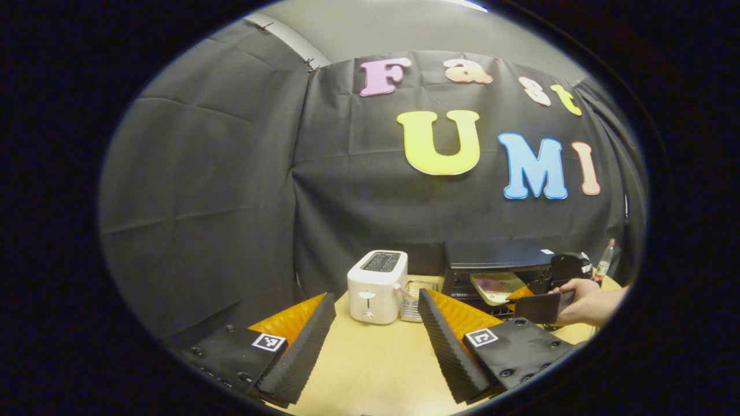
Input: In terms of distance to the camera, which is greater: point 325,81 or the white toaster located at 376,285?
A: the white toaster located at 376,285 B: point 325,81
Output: B
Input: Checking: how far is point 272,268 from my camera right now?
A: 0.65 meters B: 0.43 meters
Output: A
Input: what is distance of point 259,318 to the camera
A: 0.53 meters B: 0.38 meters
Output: A
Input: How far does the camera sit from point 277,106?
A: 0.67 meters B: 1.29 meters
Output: A
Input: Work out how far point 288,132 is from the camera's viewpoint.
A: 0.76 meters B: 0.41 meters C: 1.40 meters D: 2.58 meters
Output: A
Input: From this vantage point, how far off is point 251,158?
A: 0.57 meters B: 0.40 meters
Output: A
